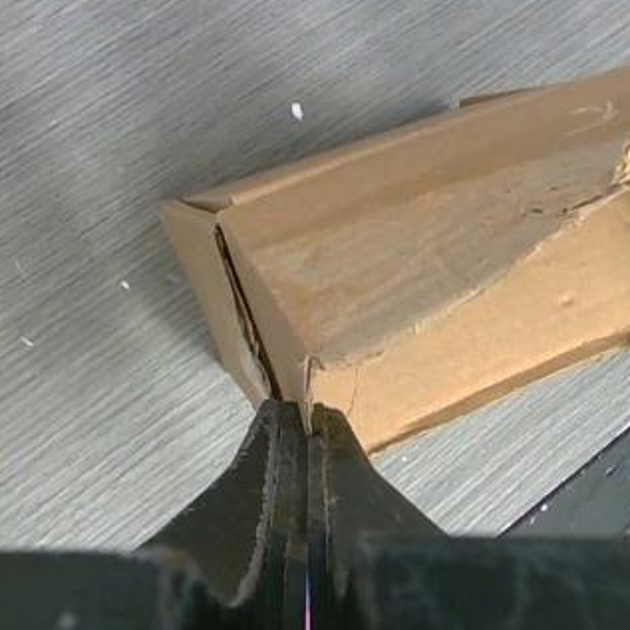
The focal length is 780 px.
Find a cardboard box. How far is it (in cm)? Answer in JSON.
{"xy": [406, 275], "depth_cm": 12.3}
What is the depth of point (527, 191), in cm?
12.8
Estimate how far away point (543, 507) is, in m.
0.332
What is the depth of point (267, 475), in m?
0.102
